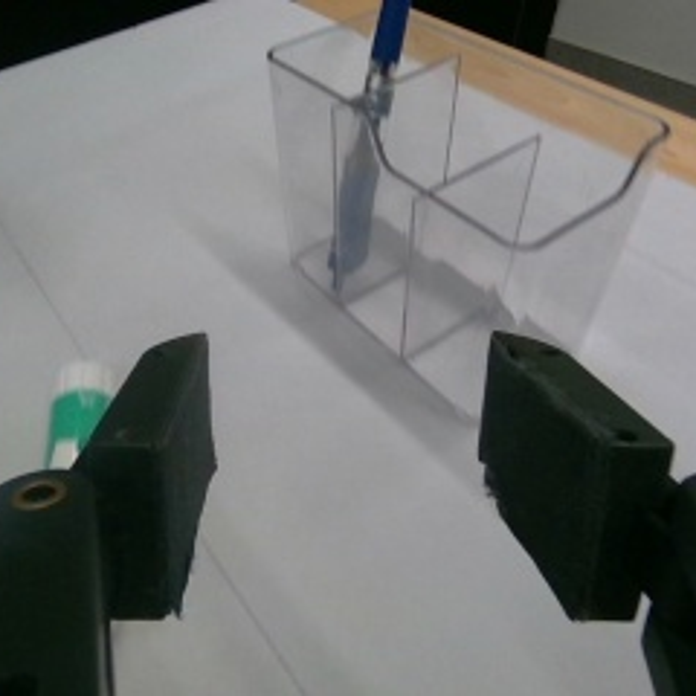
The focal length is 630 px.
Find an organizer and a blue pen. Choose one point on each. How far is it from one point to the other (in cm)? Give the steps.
Organizer: pixel (511, 155), depth ≈ 21.4 cm
Blue pen: pixel (358, 181), depth ≈ 21.8 cm
Gap across the image ≈ 5.3 cm
Depth gap = 21.8 - 21.4 = 0.4 cm
Total distance = √(gap across the image² + depth gap²) = √(5.3² + 0.4²) = 5.3 cm
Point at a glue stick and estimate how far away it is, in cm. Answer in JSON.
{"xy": [85, 381], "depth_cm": 23.2}
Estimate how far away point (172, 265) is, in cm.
31.0
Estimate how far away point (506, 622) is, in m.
0.189
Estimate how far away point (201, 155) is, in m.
0.376
